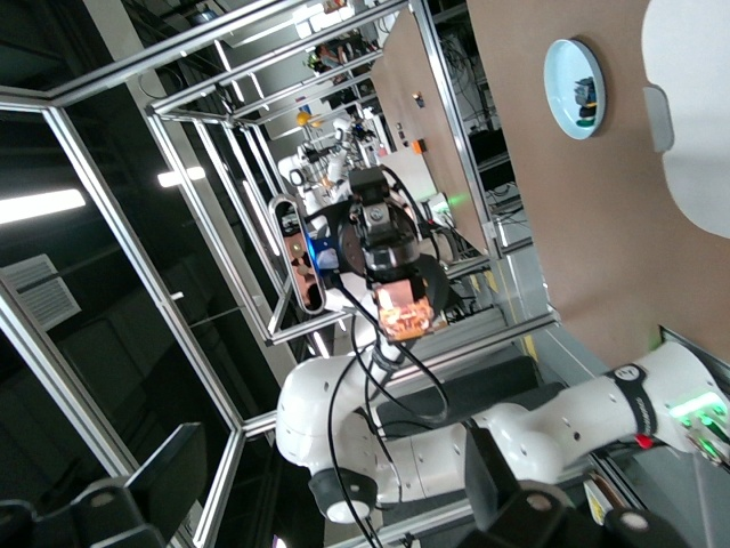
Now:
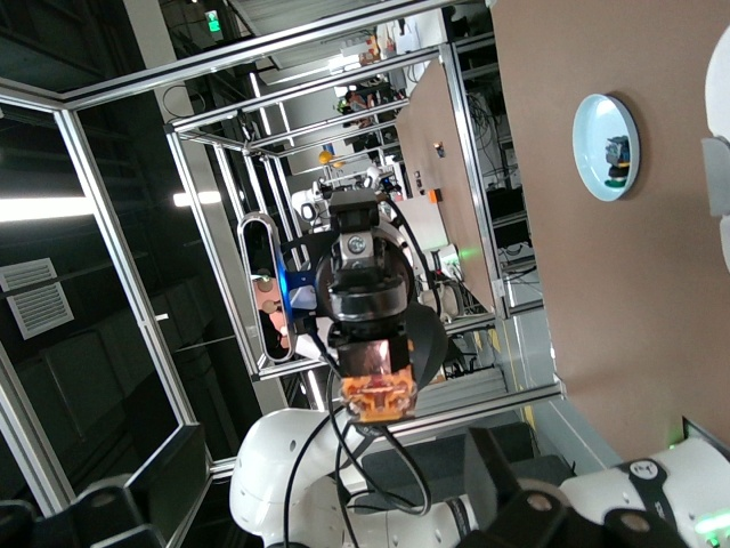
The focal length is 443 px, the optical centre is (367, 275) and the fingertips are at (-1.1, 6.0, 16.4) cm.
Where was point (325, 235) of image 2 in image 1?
[340, 206]
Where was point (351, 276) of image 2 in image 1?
[378, 238]
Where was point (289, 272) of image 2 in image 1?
[313, 240]
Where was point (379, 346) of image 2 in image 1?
[403, 284]
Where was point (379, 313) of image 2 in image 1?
[401, 262]
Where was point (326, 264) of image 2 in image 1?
[348, 230]
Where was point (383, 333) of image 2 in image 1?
[405, 275]
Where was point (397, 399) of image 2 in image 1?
[420, 321]
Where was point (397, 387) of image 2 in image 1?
[419, 312]
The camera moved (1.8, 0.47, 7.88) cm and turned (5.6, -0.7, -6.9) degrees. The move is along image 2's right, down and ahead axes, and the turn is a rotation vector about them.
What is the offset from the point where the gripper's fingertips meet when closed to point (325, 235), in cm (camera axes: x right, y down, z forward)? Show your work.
Match in image 1: (340, 206)
Lens distortion: small
Corrected for the turn = (340, 206) rotated by (-5.6, 0.7, 6.9) degrees = (351, 247)
Shift in x = 351 - 325 = 26 px
Pixels from centre = 351 - 367 = -16 px
Depth = (focal length * move right - pixels from centre * move ahead) / shift = (443 * 1.8 - (-16) * 7.88) / 26 = (797.4 - (-126.08)) / 26 = 923.48 / 26 = 35.5 cm
Right of the camera = (x - centre x) * depth / focal length = (325 - 367) * 35.5 / 443 = -3.4 cm
Down from the camera = (y - centre y) * depth / focal length = (235 - 275) * 35.5 / 443 = -3.2 cm
From the fingertips = (right, down, depth) - fingertips = (-3.4, -3.2, 35.5) - (-1.1, 6.0, 16.4) = (-2.3, -9.2, 19.1) cm
Between the fingers? no
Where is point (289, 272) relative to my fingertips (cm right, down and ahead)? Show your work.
Match in image 1: (313, 240)
Lens distortion: small
Corrected for the turn = (313, 240) rotated by (-5.6, 0.7, 6.9) degrees = (321, 277)
Shift in x = 321 - 289 = 32 px
Pixels from centre = 321 - 367 = -46 px
Depth = (focal length * move right - pixels from centre * move ahead) / shift = (443 * 1.8 - (-46) * 7.88) / 32 = (797.4 - (-362.48)) / 32 = 1159.88 / 32 = 36.2 cm
Right of the camera = (x - centre x) * depth / focal length = (289 - 367) * 36.2 / 443 = -6.4 cm
Down from the camera = (y - centre y) * depth / focal length = (272 - 275) * 36.2 / 443 = -0.2 cm
From the fingertips = (right, down, depth) - fingertips = (-6.4, -0.2, 36.2) - (-1.1, 6.0, 16.4) = (-5.3, -6.2, 19.8) cm
Between the fingers? no
